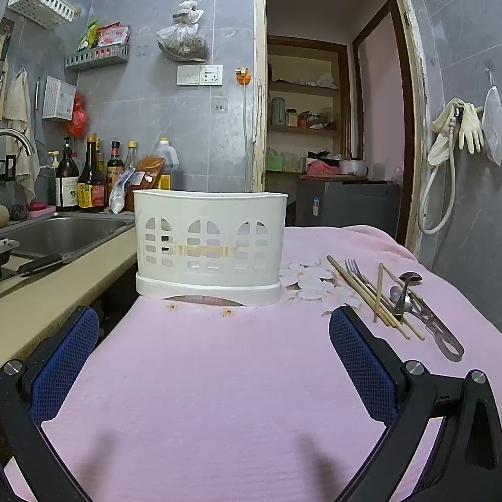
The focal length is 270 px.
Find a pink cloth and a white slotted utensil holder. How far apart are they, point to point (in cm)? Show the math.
Pink cloth: pixel (210, 398), depth ~ 17.1 cm
White slotted utensil holder: pixel (210, 241), depth ~ 30.2 cm
Offset in the image plane ~ 10.8 cm
Depth offset = 30.2 - 17.1 = 13.1 cm
Distance = sqrt(offset in the image plane**2 + depth offset**2) = sqrt(10.8**2 + 13.1**2) = 17.0 cm
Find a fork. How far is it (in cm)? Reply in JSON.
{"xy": [354, 270], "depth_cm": 42.4}
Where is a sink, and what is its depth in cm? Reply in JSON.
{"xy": [67, 232], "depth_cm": 79.4}
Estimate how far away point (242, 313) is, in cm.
29.9
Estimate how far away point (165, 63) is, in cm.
90.8
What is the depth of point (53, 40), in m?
0.726
